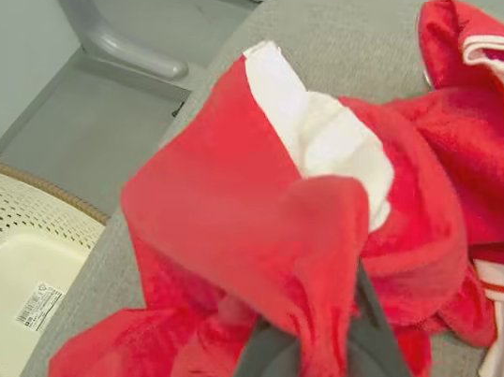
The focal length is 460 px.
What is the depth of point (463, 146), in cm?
19.0
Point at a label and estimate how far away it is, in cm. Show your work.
Position in the image: (43, 298)
Opposite edges: (26, 326), (53, 286)
Apparent size = sqrt((53 - 26)^2 + (326 - 286)^2) = 48 px
True size ≈ 6.3 cm
Depth = focal length * true size / apparent size = 460 * 6.3 / 48 = 60.4 cm
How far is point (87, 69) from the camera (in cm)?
68.8
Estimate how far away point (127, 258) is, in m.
0.267
